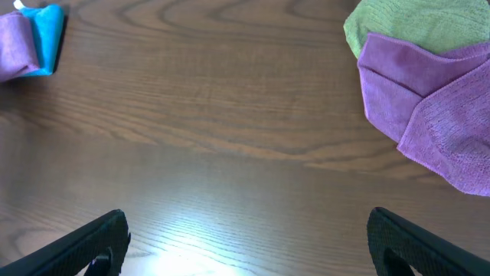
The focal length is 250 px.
**Question:** For the next grasp on the green cloth at (445, 25), shift left or shift right?
**Answer:** Right.

**Question:** What is the up/down distance the TCP must travel in the tool frame to align with the green cloth at (445, 25)?
**Answer:** Up: 70 millimetres.

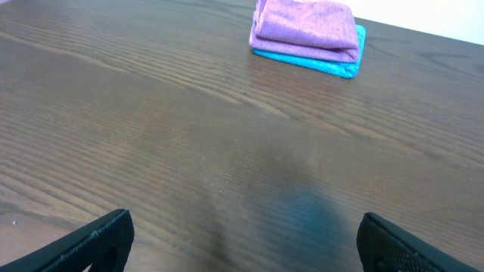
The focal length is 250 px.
**Question:** For the next grasp on the blue cloth at (342, 69), shift left or shift right?
**Answer:** Right.

**Question:** What is the up/down distance the TCP must travel in the tool frame to align with the fluffy purple terry cloth at (305, 29)?
**Answer:** Up: 57 millimetres.

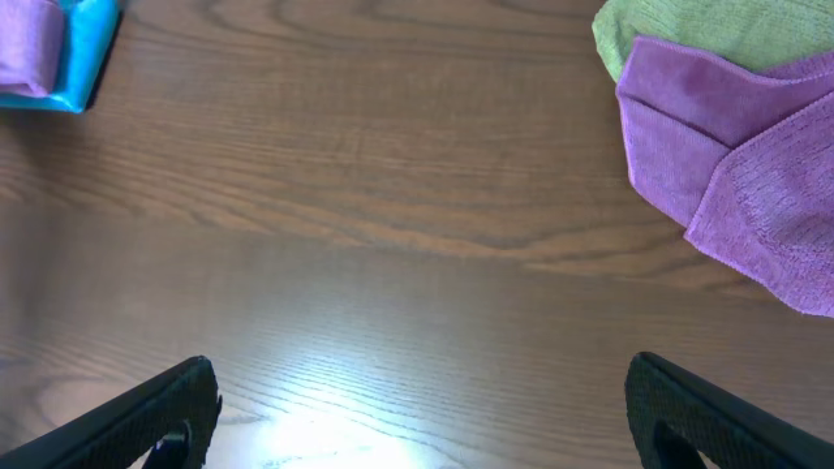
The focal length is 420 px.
**Question:** For the next grasp on the green cloth at (762, 33), shift left or shift right?
**Answer:** Right.

**Question:** What is the up/down distance the TCP must travel in the tool frame to align with the purple cloth at (727, 128)?
**Answer:** Up: 9 millimetres.

